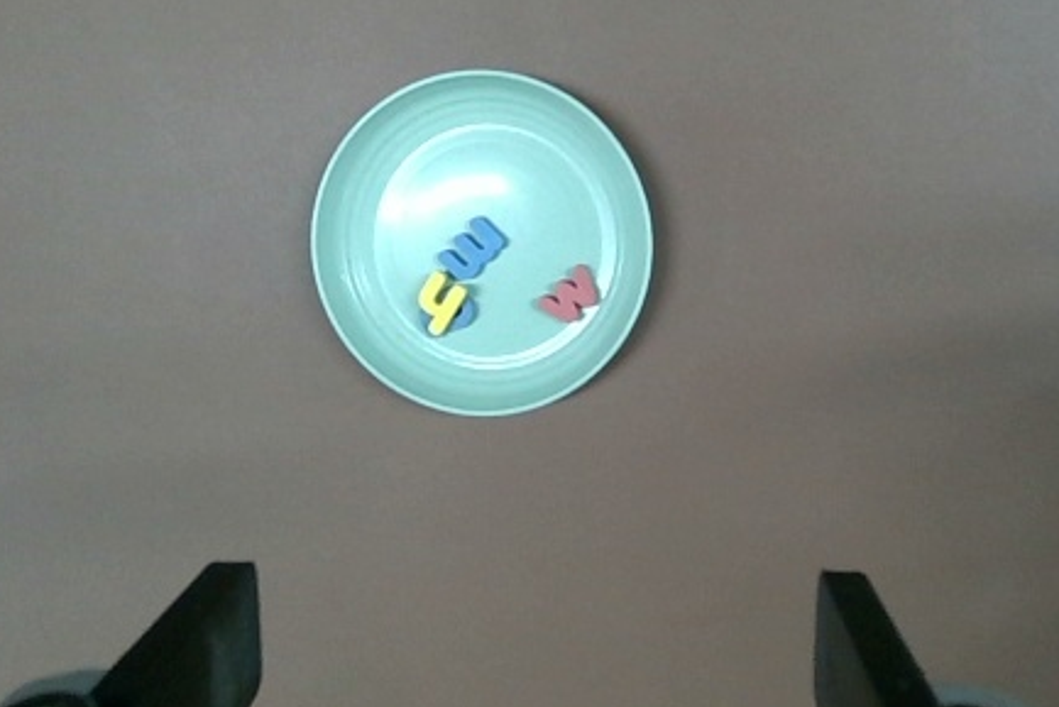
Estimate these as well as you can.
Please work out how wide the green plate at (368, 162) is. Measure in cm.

20.0

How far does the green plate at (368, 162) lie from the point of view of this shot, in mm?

560

